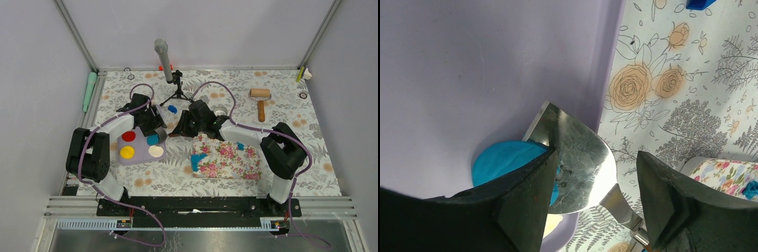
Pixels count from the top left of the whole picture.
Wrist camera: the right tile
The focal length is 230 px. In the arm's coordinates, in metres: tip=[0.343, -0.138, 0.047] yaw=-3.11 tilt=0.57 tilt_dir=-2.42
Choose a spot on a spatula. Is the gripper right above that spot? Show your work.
Spatula: pixel (581, 157)
Spot straight below the gripper: (592, 154)
Offset right in the picture: about -0.007 m
Offset up in the picture: about -0.003 m
Picture right, in the arm's axes = (cos(yaw), sin(yaw)) = (cos(-3.11), sin(-3.11)) = (-1.000, -0.032)
Picture up, in the arm's axes = (-sin(yaw), cos(yaw)) = (0.032, -1.000)
Move = offset right * picture right + offset up * picture up = -0.007 * (-1.000, -0.032) + (-0.003) * (0.032, -1.000) = (0.007, 0.003) m
Goal = tip + move = (0.343, -0.138) + (0.007, 0.003) = (0.350, -0.135) m
Distance to move = sqrt(0.007^2 + 0.003^2) = 0.008 m
Lined up (within 0.02 m)? 0.008 < 0.02, so yes
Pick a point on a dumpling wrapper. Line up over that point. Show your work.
Dumpling wrapper: pixel (499, 163)
Spot straight below the gripper: (592, 154)
Offset right in the picture: about -0.057 m
Offset up in the picture: about 0.001 m
Picture right, in the arm's axes = (cos(yaw), sin(yaw)) = (cos(-3.11), sin(-3.11)) = (-1.000, -0.032)
Picture up, in the arm's axes = (-sin(yaw), cos(yaw)) = (0.032, -1.000)
Move = offset right * picture right + offset up * picture up = -0.057 * (-1.000, -0.032) + 0.001 * (0.032, -1.000) = (0.057, 0.001) m
Goal = tip + move = (0.343, -0.138) + (0.057, 0.001) = (0.400, -0.137) m
Distance to move = sqrt(0.057^2 + 0.001^2) = 0.057 m
Lined up before moving (within 0.02 m)? 0.057 >= 0.02, so no
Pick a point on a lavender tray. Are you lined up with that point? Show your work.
Lavender tray: pixel (478, 63)
Spot straight below the gripper: (592, 154)
Offset right in the picture: about -0.055 m
Offset up in the picture: about 0.061 m
Picture right, in the arm's axes = (cos(yaw), sin(yaw)) = (cos(-3.11), sin(-3.11)) = (-1.000, -0.032)
Picture up, in the arm's axes = (-sin(yaw), cos(yaw)) = (0.032, -1.000)
Move = offset right * picture right + offset up * picture up = -0.055 * (-1.000, -0.032) + 0.061 * (0.032, -1.000) = (0.057, -0.059) m
Goal = tip + move = (0.343, -0.138) + (0.057, -0.059) = (0.400, -0.197) m
Distance to move = sqrt(0.057^2 + (-0.059)^2) = 0.082 m
Lined up (within 0.02 m)? 0.082 >= 0.02, so no
